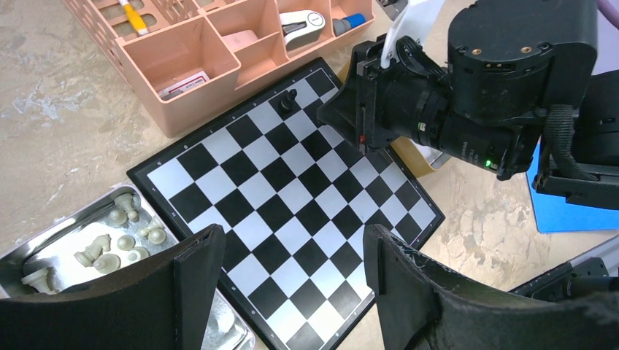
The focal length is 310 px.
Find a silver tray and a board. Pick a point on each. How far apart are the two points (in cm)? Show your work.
Silver tray: pixel (48, 251), depth ≈ 27.8 cm
Board: pixel (263, 175), depth ≈ 35.7 cm
Difference across the image ≈ 19.3 cm
Depth difference = 35.7 - 27.8 = 7.9 cm
Distance = √(difference across the image² + depth difference²) = √(19.3² + 7.9²) = 20.9 cm
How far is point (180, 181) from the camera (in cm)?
32.3
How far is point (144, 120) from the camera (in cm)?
33.9
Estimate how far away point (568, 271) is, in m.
0.52
